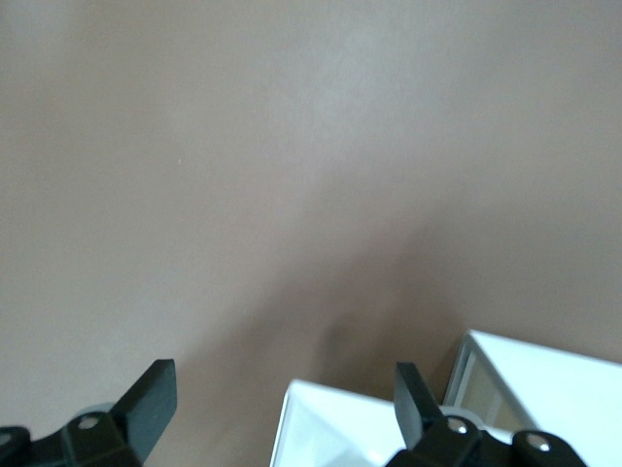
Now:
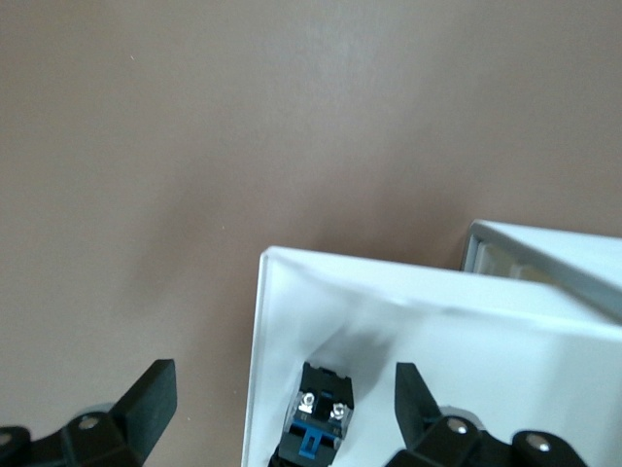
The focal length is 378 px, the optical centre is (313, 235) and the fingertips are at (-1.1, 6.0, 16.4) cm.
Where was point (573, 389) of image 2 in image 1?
out of view
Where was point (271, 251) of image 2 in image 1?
[293, 391]
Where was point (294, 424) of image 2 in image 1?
out of view
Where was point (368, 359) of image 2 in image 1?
out of view
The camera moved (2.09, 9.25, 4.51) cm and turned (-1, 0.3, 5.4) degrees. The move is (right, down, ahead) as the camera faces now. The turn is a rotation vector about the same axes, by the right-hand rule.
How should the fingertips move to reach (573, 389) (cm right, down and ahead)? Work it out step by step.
Same point in image 1: out of view, so can't triangulate
Depth by eye: about 18.9 cm
Right of the camera: about 13.2 cm
Down from the camera: about 7.8 cm
Offset = (right, down, depth) - fingertips = (13.2, 7.8, 18.9) - (-1.1, 6.0, 16.4) = (14.3, 1.8, 2.5) cm
Between the fingers? no
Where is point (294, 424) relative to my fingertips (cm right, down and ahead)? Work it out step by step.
Same point in image 1: out of view, so can't triangulate
Depth by eye: about 19.0 cm
Right of the camera = (x - centre x) * depth / focal length = (294 - 313) * 19.0 / 378 = -1.0 cm
Down from the camera = (y - centre y) * depth / focal length = (424 - 235) * 19.0 / 378 = 9.5 cm
Offset = (right, down, depth) - fingertips = (-1.0, 9.5, 19.0) - (-1.1, 6.0, 16.4) = (0.1, 3.5, 2.6) cm
Between the fingers? no
